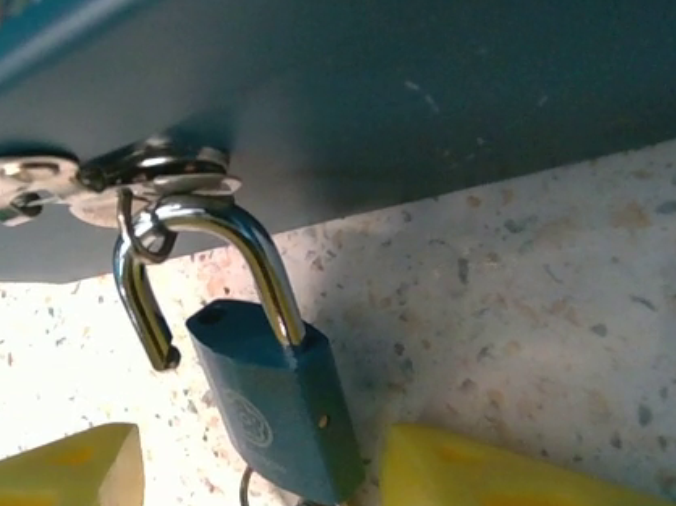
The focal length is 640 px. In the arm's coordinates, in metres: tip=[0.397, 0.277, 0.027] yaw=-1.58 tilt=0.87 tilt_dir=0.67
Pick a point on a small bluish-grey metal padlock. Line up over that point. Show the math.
Small bluish-grey metal padlock: at (269, 395)
Where the gripper would land: (260, 454)
Error right in the picture: about 0.008 m
Error up in the picture: about 0.010 m
Picture right, in the arm's axes = (cos(yaw), sin(yaw)) = (cos(-1.58), sin(-1.58)) = (-0.009, -1.000)
Picture up, in the arm's axes = (-sin(yaw), cos(yaw)) = (1.000, -0.009)
Move = error right * picture right + error up * picture up = 0.008 * (-0.009, -1.000) + 0.010 * (1.000, -0.009) = (0.010, -0.008) m
Goal = tip + move = (0.397, 0.277) + (0.010, -0.008) = (0.407, 0.269) m
Length of the move = sqrt(0.010^2 + (-0.008)^2) = 0.013 m
Lined up already (within 0.02 m)? 0.013 < 0.02, so yes
